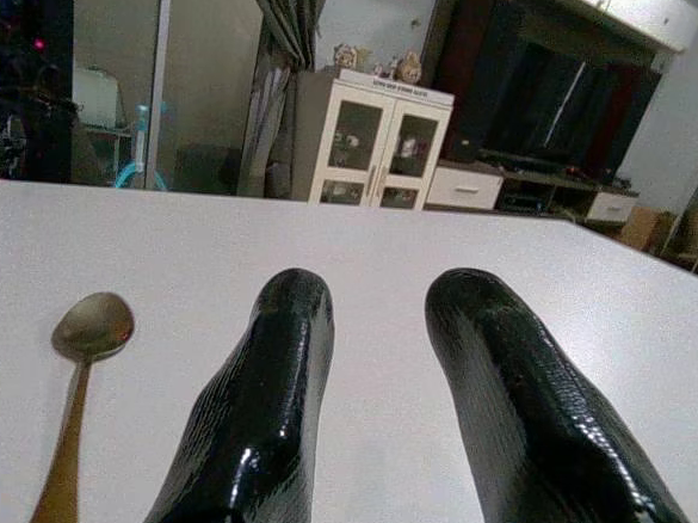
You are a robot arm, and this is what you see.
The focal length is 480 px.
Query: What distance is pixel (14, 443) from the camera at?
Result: That's 20.7 cm.
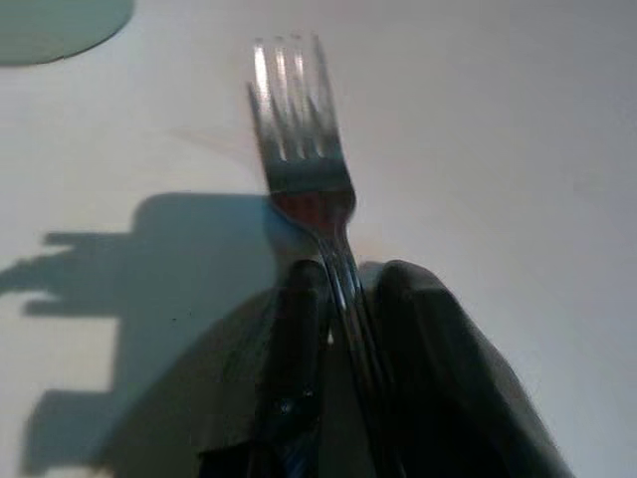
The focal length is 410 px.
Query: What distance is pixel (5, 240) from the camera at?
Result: That's 11.4 cm.
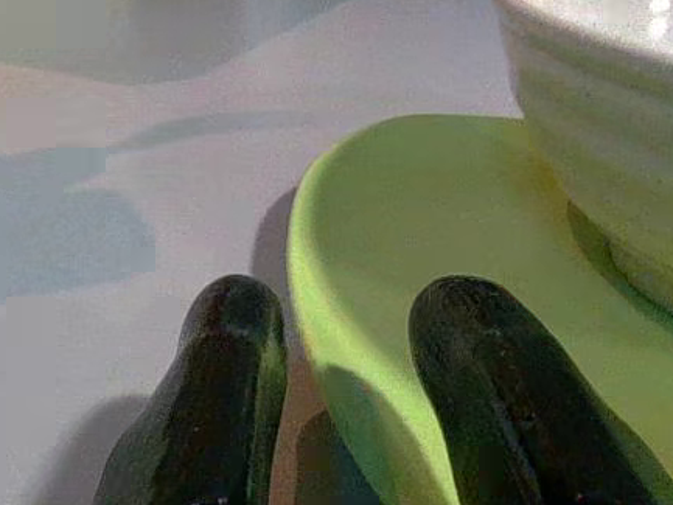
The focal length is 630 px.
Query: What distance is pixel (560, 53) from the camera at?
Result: That's 12.4 cm.
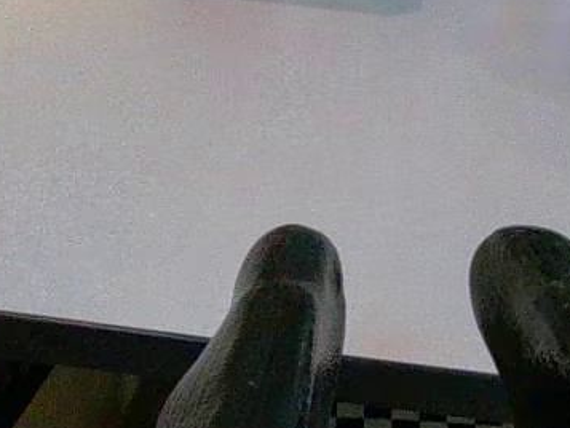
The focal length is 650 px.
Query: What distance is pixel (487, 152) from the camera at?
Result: That's 25.4 cm.
